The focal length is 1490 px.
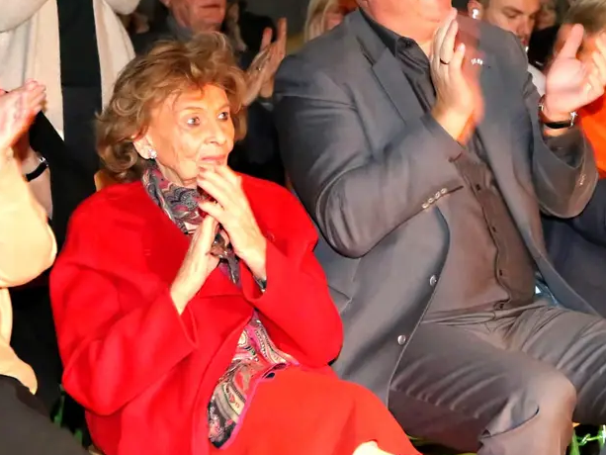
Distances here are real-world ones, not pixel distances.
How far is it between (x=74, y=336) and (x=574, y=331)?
39.0 inches

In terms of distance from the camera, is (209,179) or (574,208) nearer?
(209,179)

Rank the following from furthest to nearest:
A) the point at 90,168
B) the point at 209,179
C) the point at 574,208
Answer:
the point at 90,168, the point at 574,208, the point at 209,179

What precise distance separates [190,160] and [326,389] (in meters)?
0.49

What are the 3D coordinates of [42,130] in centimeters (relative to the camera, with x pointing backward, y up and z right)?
(-345, 22, -60)

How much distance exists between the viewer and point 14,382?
248cm

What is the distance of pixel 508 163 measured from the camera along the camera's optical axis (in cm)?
295

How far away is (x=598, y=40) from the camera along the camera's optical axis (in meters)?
2.96

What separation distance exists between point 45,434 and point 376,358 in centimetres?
72

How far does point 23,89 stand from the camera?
250cm

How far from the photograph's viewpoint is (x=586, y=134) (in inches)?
127

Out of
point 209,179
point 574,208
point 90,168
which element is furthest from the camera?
point 90,168

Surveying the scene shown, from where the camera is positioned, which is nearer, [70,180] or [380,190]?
[380,190]

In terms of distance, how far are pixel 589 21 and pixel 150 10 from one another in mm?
7595

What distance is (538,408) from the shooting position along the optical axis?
261 cm

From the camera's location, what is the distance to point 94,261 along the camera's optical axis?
2595 mm

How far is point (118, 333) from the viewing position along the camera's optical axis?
2499 millimetres

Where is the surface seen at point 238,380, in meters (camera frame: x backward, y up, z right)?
(-2.53, -0.26, -0.11)

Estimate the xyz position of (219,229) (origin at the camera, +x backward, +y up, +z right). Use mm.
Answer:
(-2693, -4, -148)

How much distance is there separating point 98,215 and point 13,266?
222mm

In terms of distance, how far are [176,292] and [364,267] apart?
459 mm

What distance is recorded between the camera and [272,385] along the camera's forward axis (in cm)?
252
